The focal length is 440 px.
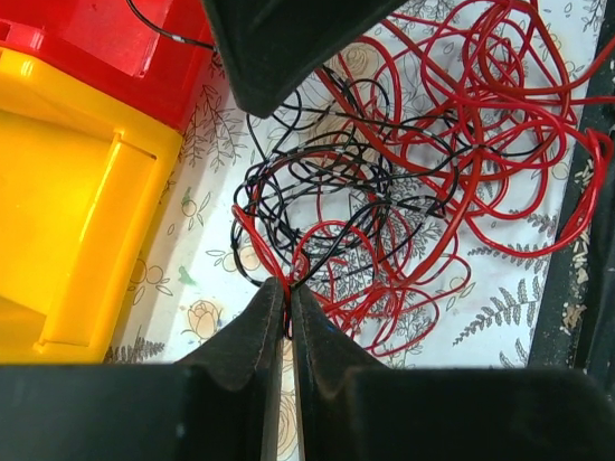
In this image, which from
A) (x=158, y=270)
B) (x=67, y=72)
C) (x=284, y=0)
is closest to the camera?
(x=284, y=0)

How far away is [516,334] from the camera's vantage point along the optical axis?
20.5 cm

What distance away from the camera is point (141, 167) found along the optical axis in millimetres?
193

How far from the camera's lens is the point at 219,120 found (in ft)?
0.761

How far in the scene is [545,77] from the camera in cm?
21.8

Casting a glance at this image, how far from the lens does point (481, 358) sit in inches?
8.07

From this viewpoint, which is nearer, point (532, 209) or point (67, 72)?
point (67, 72)

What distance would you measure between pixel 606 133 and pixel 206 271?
0.685ft

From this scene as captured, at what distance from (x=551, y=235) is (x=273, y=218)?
13.3 cm

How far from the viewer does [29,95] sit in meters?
0.177

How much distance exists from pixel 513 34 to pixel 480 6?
2.2 cm

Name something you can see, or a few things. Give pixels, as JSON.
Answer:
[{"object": "cables", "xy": [434, 144]}]

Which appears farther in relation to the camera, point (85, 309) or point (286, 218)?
point (286, 218)

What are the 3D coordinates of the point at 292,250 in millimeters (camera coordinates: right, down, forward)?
(-8, 10, 218)

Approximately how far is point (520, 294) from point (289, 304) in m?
0.125

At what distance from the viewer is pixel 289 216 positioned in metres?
0.221

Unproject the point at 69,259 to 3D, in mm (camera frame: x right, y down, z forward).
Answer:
(-102, 12, 183)

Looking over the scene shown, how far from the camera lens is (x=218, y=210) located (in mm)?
226
